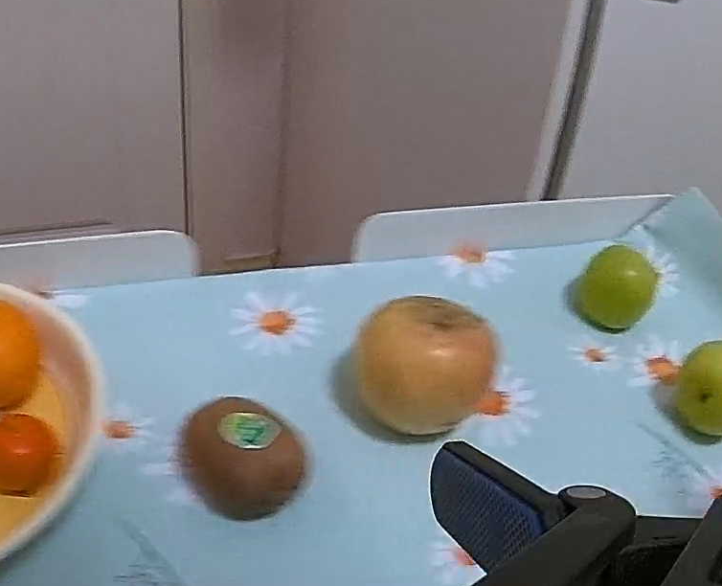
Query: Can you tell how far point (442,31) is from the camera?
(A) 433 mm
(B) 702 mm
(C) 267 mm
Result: (B)
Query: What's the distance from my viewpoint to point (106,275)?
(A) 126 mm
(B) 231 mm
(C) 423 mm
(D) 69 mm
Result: (C)
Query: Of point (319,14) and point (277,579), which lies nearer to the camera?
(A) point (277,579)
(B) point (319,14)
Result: (A)
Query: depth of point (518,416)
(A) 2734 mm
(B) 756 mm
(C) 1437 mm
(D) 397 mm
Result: (D)
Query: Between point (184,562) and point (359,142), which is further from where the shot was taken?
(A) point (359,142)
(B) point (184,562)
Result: (A)
